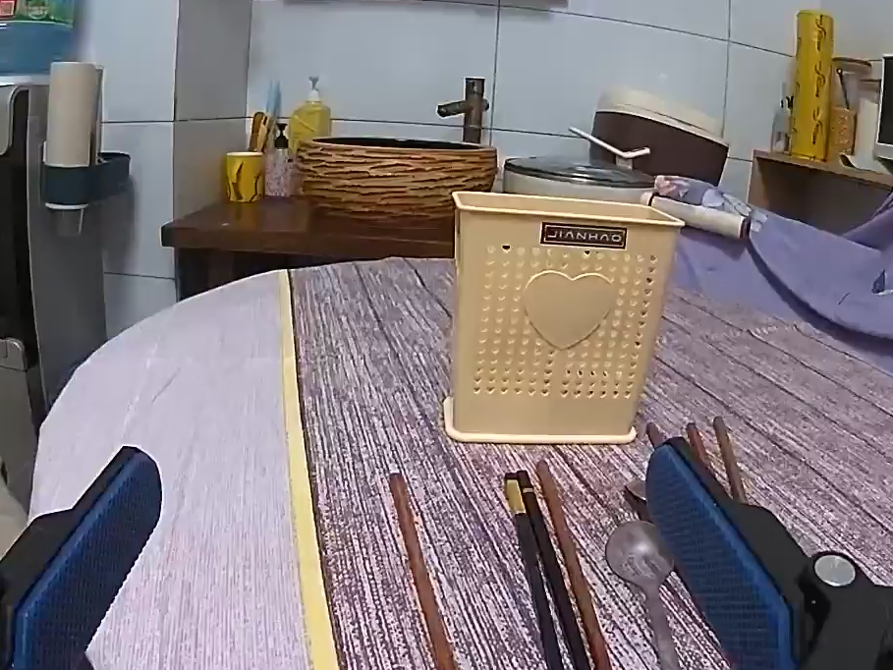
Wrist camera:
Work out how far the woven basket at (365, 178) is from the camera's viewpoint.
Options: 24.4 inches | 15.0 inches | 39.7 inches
39.7 inches
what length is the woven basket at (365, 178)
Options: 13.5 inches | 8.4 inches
13.5 inches
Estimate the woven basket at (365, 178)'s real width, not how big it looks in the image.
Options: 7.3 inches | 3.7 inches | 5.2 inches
5.2 inches
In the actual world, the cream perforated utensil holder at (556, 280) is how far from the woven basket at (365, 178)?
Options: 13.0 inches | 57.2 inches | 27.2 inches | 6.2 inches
27.2 inches
